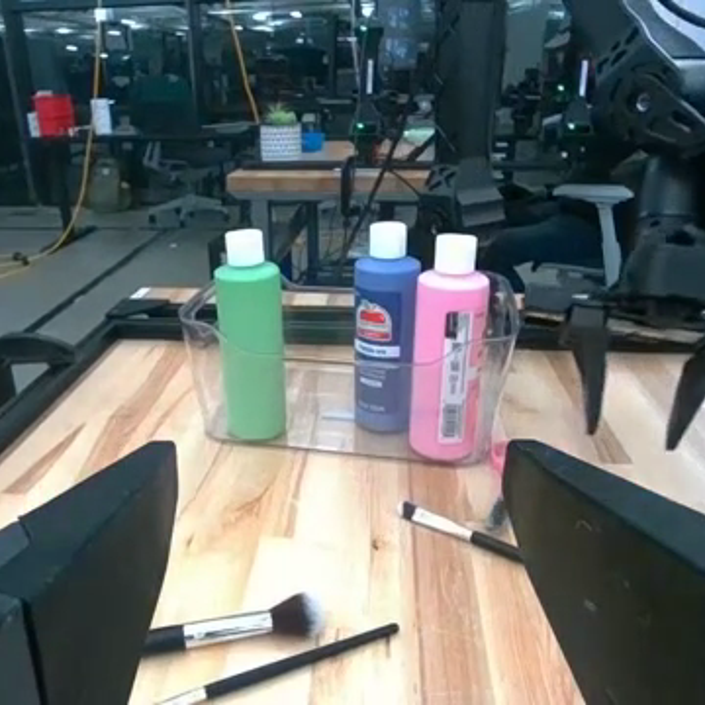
the pink bottle near 453,286 left or right of hand: right
the blue bottle near 388,271 left/right of gripper: right
gripper lateral delta to the green bottle near 247,277: left: 4.5 centimeters
end effector to the blue bottle near 388,271 axial: 34.3 centimeters
lateral move to align with the white cap near 453,245: right: 9.6 centimeters
